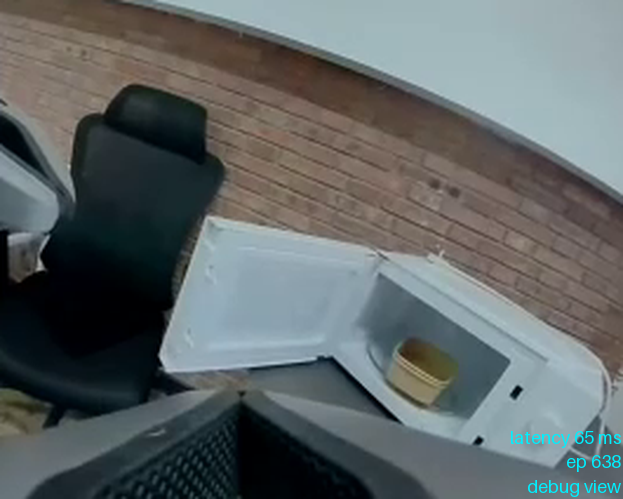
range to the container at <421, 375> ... 62cm
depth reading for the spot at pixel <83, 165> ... 99cm
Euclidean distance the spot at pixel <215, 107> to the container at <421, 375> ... 101cm
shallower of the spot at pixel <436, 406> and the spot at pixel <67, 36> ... The spot at pixel <436, 406>
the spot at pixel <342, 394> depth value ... 65cm
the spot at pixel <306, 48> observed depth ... 96cm
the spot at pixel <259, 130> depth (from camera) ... 113cm
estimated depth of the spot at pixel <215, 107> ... 112cm
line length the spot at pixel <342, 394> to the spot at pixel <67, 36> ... 159cm
